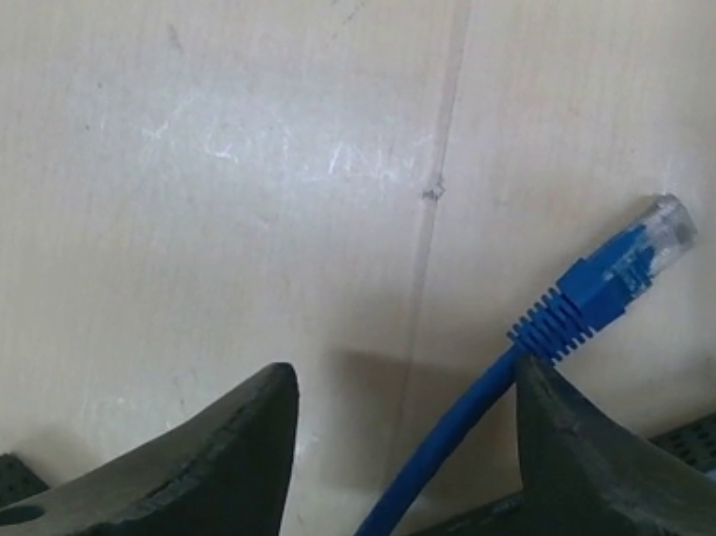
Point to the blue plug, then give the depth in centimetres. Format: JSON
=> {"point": [625, 266], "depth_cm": 14.1}
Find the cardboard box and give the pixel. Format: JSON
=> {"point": null}
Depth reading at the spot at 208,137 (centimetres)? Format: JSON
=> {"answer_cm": 17.1}
